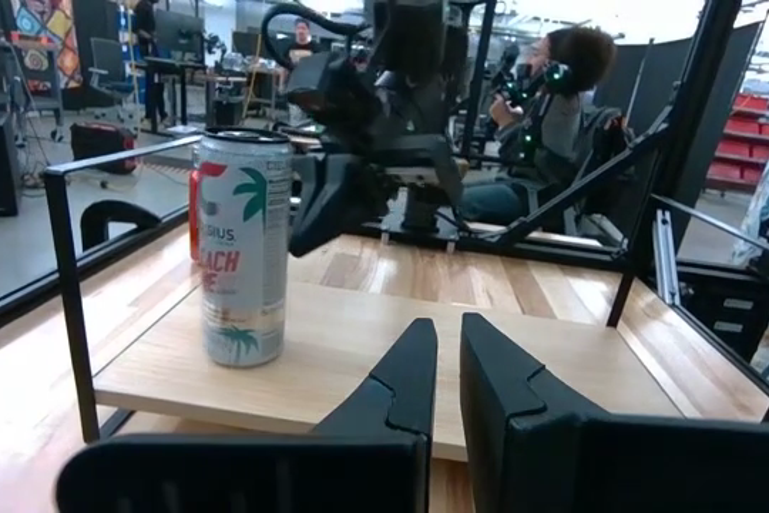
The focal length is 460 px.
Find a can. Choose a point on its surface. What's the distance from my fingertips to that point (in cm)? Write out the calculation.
Where the fingertips would meet: pixel (435, 340), depth ≈ 11.0 cm
Can: pixel (242, 250), depth ≈ 29.3 cm
Ahead = object depth - fingertip depth = 29.3 - 11.0 = 18.3 cm
Right of the fingertips ≈ -10.6 cm
Down from the fingertips ≈ -2.5 cm
Straight-line distance = sqrt(ahead^2 + right^2 + down^2) = sqrt(18.3^2 + (-10.6)^2 + (-2.5)^2) = 21.3 cm
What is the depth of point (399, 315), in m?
0.426
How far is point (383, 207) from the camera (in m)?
0.362
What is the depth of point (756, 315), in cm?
80.0
